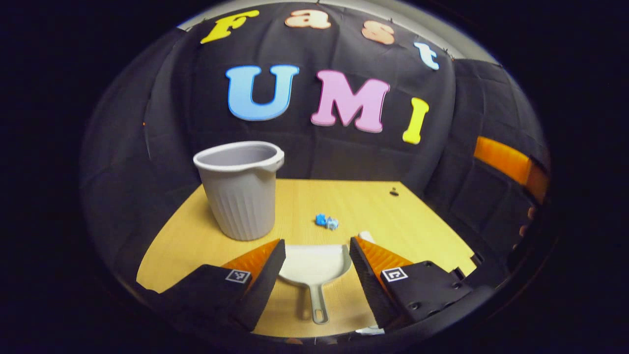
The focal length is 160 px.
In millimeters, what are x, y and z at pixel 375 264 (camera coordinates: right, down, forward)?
(42, 65, 87)

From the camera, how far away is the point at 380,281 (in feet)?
0.207

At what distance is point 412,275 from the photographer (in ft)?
0.189

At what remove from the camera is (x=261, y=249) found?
117 mm

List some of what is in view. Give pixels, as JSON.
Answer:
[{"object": "wooden desk", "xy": [186, 236]}, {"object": "white dustpan", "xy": [314, 268]}, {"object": "grey ribbed garbage bin", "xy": [241, 189]}]

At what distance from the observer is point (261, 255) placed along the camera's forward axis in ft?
0.346

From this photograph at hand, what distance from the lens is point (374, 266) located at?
83 millimetres

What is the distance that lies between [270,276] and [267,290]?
1.6cm

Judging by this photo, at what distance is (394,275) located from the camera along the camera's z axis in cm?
6.2

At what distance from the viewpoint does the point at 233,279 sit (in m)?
0.060

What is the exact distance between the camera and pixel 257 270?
0.267ft

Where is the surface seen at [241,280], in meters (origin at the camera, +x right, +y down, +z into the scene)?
(-0.039, 0.061, 0.060)
